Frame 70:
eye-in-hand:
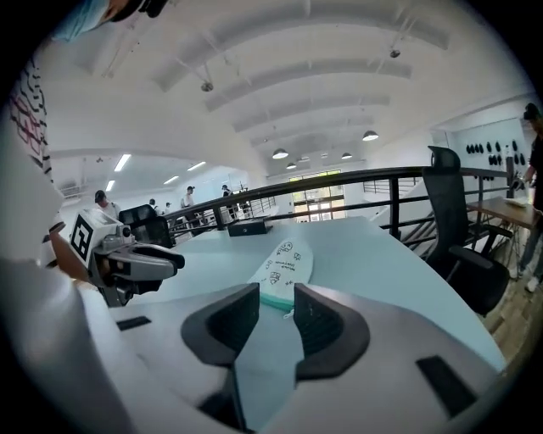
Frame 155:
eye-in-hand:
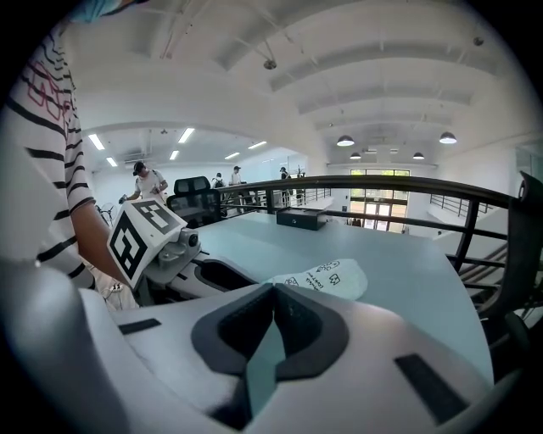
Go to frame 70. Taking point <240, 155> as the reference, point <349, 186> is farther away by 1527 mm.
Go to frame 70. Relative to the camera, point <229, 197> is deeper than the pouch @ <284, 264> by 674 mm.
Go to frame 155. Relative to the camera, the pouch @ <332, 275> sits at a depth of 216 mm.
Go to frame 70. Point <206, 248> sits 628 mm from the camera.
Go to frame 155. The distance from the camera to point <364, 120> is 3190 mm.
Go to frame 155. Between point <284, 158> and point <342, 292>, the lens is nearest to point <342, 292>.
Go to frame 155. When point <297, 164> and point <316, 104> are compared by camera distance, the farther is point <297, 164>.
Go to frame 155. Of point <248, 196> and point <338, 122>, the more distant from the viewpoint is point <338, 122>.
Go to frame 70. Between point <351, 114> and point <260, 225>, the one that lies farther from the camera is point <351, 114>.
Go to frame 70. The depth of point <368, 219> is 598 mm.
